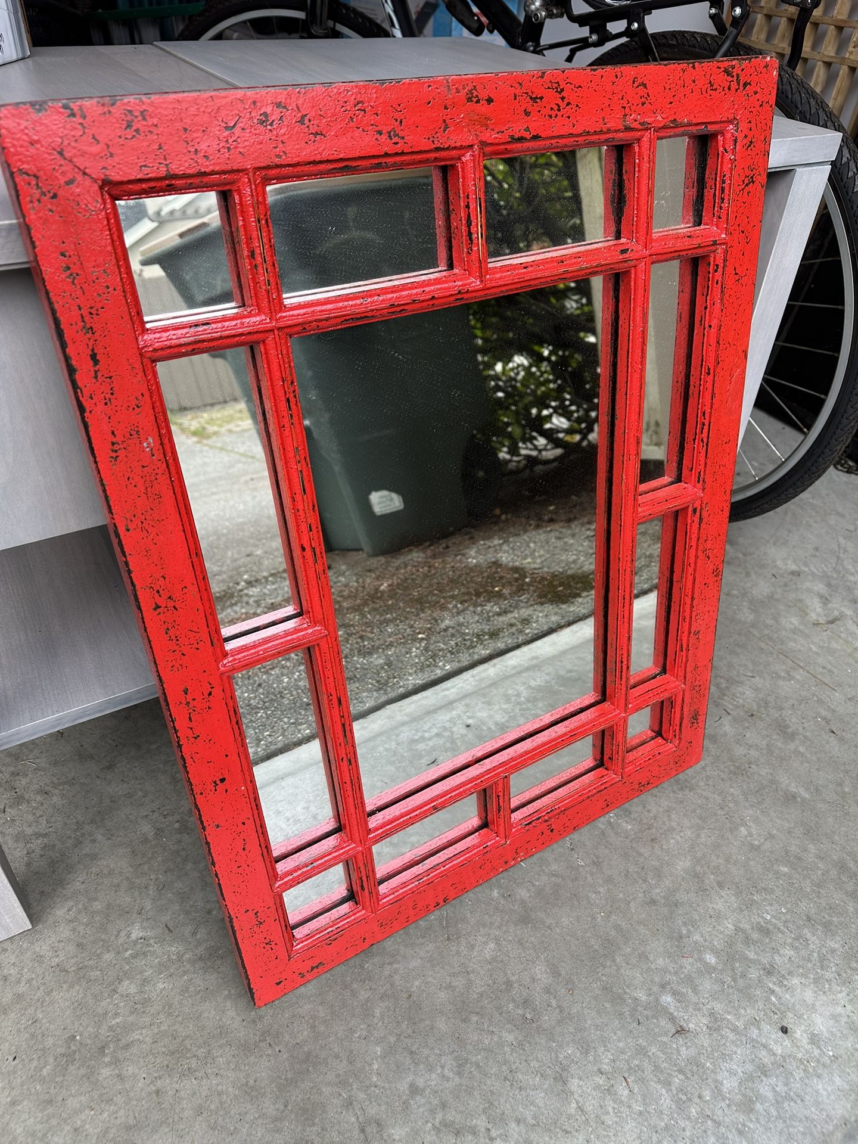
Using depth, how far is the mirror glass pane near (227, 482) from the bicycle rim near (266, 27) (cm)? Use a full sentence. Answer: The real-world distance between the mirror glass pane near (227, 482) and the bicycle rim near (266, 27) is approximately 211 cm.
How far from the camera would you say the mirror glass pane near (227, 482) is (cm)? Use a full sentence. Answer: In camera coordinates, the mirror glass pane near (227, 482) has a depth of 132 cm.
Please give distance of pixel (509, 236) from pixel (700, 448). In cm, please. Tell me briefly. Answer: distance from pixel (509, 236) to pixel (700, 448) is roughly 44 cm
